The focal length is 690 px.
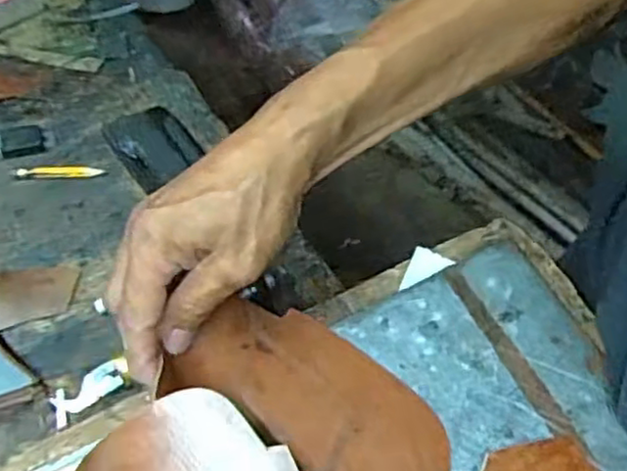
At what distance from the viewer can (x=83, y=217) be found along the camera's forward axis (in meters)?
0.478

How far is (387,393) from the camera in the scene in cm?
37.7

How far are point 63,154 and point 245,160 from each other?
0.767 feet

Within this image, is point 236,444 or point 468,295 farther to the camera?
point 468,295

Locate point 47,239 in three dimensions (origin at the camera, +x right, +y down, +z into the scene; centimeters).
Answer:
(-17.7, 0.3, 46.5)

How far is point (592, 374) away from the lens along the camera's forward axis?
0.385 m

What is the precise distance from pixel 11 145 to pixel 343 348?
0.955 ft

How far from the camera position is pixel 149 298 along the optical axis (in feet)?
1.087

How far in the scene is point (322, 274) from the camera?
1.508 feet

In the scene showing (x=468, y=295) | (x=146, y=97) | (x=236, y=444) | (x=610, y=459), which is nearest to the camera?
(x=236, y=444)

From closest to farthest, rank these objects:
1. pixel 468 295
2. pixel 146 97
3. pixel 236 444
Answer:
pixel 236 444 < pixel 468 295 < pixel 146 97

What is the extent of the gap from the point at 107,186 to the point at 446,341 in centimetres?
26.2

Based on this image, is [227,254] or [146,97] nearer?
[227,254]

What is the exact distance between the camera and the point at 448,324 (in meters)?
0.397

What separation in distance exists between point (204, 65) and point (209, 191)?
172.7 cm

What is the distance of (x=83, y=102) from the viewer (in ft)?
1.821

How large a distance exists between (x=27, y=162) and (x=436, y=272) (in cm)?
29.9

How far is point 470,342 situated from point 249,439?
143mm

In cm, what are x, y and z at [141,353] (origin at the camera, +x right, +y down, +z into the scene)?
(-8.3, 5.7, 33.6)

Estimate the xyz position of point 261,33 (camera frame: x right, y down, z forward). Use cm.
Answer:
(-13.7, -53.3, 186.4)

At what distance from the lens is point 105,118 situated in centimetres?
53.5

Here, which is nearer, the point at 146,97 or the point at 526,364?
the point at 526,364

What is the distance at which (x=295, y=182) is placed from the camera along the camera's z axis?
337 mm
